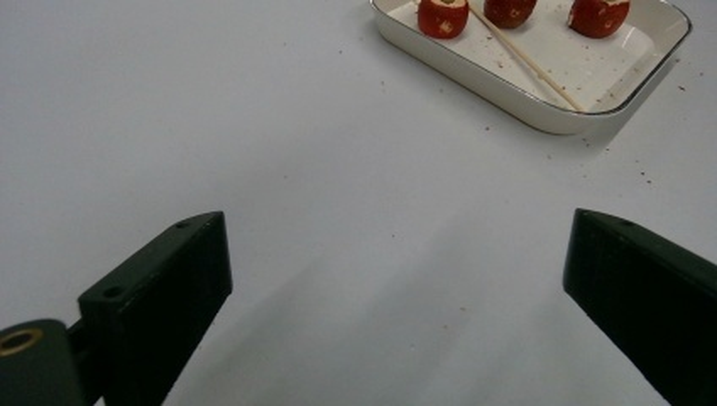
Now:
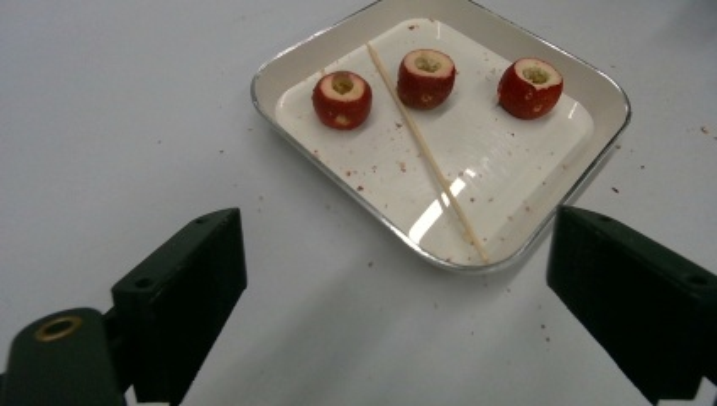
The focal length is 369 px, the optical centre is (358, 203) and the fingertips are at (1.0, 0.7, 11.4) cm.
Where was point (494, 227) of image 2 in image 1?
[587, 105]
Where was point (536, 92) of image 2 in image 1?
[609, 7]
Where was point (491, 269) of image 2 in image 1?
[595, 116]
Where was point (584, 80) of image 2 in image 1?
[643, 7]
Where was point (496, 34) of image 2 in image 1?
out of view
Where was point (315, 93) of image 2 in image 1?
[421, 7]
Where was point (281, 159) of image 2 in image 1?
[393, 58]
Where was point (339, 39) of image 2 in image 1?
out of view
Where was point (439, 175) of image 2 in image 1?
[535, 66]
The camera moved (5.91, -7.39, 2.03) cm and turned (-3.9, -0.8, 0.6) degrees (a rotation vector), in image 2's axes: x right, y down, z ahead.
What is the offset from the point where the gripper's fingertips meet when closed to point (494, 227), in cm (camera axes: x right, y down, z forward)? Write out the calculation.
Same point in image 1: (587, 105)
Lens distortion: small
With the camera's turn undone = (587, 105) rotated by (3.9, 0.8, -0.6) degrees = (598, 74)
Shift in y = 74 − 227 = -153 px
Pixels from centre = 74 − 203 = -129 px
Depth = (focal length × move down − pixels from centre × move ahead) ÷ shift = (369 × (-7.39) − (-129) × 2.03) ÷ (-153) = (-2726.91 − (-261.87)) ÷ (-153) = -2465.04 ÷ (-153) = 16.1 cm
Right of the camera = (x − centre x) × depth ÷ focal length = (494 − 358) × 16.1 ÷ 369 = 5.9 cm
Down from the camera = (y − centre y) × depth ÷ focal length = (227 − 203) × 16.1 ÷ 369 = 1.0 cm
Offset = (right, down, depth) − fingertips = (5.9, 1.0, 16.1) − (1.0, 0.7, 11.4) = (4.9, 0.3, 4.7) cm
Would closing now pinch that exact spot? no
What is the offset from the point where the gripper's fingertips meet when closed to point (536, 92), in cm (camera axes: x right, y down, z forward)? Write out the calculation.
Same point in image 1: (609, 7)
Lens distortion: small
With the camera's turn undone = (609, 7) rotated by (3.9, 0.8, -0.6) degrees = (625, -31)
Shift in y = -31 − 92 = -123 px
Pixels from centre = -31 − 203 = -234 px
Depth = (focal length × move down − pixels from centre × move ahead) ÷ shift = (369 × (-7.39) − (-234) × 2.03) ÷ (-123) = (-2726.91 − (-475.02)) ÷ (-123) = -2251.89 ÷ (-123) = 18.3 cm
Right of the camera = (x − centre x) × depth ÷ focal length = (536 − 358) × 18.3 ÷ 369 = 8.8 cm
Down from the camera = (y − centre y) × depth ÷ focal length = (92 − 203) × 18.3 ÷ 369 = -5.5 cm
Offset = (right, down, depth) − fingertips = (8.8, -5.5, 18.3) − (1.0, 0.7, 11.4) = (7.8, -6.2, 6.9) cm
Would closing now pinch that exact spot? no
